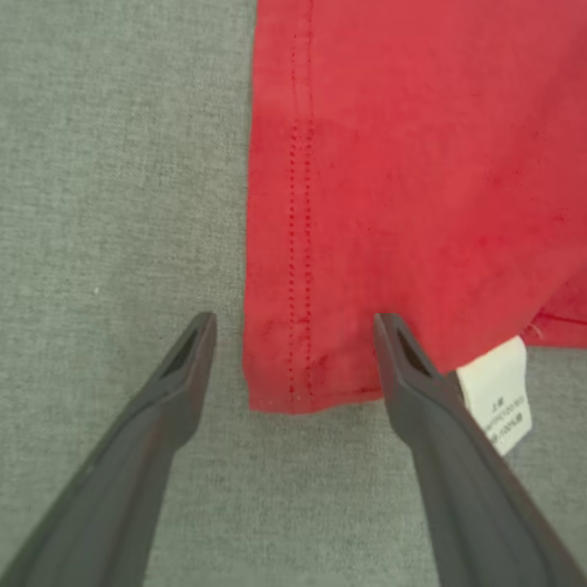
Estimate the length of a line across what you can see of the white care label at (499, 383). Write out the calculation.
True size ≈ 2.7 cm
Edges: (483, 354), (527, 433)
Apparent size = sqrt((527 - 483)^2 + (433 - 354)^2) = 90 px
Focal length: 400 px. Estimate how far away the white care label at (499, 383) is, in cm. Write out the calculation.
Distance from the camera = focal length * true size / apparent size = 400 * 2.7 / 90 = 12.0 cm
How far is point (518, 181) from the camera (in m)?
0.12
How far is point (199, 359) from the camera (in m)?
0.09
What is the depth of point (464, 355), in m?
0.11
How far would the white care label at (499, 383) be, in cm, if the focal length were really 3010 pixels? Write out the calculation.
Distance from the camera = focal length * true size / apparent size = 3010 * 2.7 / 90 = 90.3 cm
